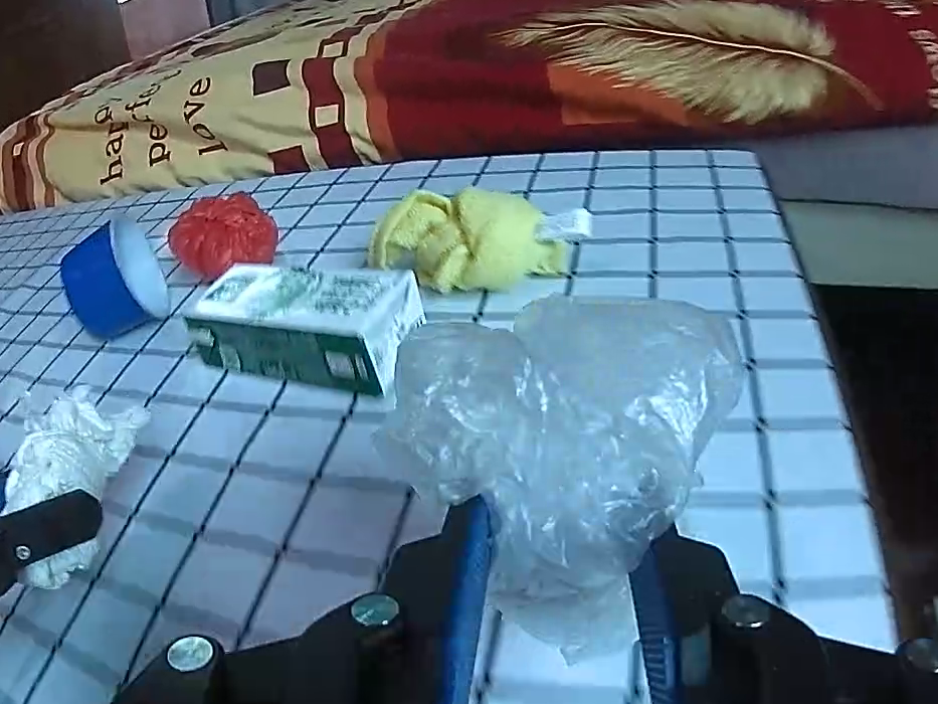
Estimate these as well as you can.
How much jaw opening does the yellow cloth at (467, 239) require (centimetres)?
I'd estimate 5.6 cm.
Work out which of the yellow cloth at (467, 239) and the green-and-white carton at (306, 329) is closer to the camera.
It's the green-and-white carton.
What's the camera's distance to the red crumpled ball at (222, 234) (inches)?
Depth: 14.6 in.
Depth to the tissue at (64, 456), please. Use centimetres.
Maybe 17.0 cm.
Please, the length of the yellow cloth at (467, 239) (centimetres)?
It's about 10.5 cm long.
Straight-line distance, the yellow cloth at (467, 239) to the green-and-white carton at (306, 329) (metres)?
About 0.099 m, straight-line.
